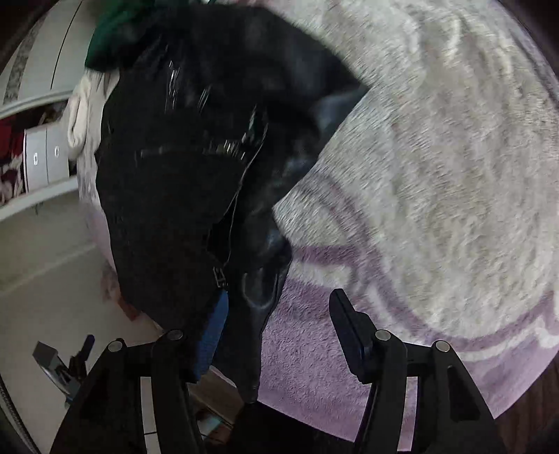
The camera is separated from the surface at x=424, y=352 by 6 cm.
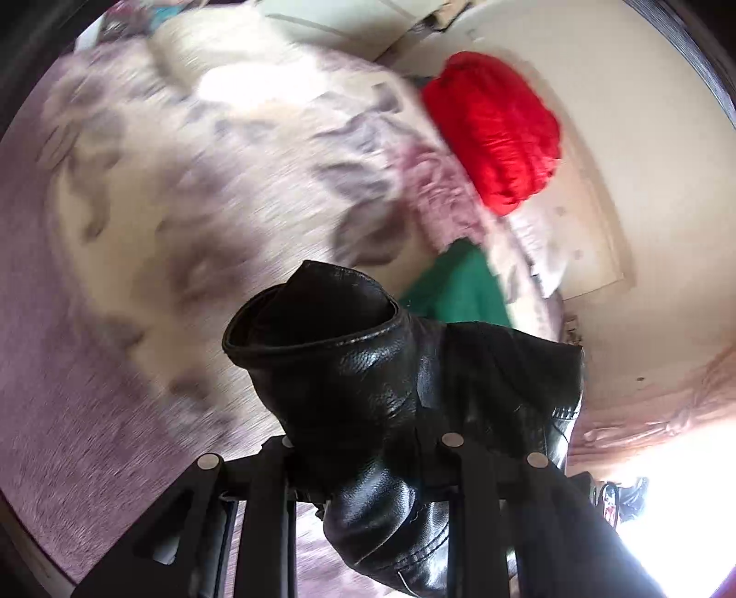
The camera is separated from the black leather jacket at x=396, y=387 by 8 cm.
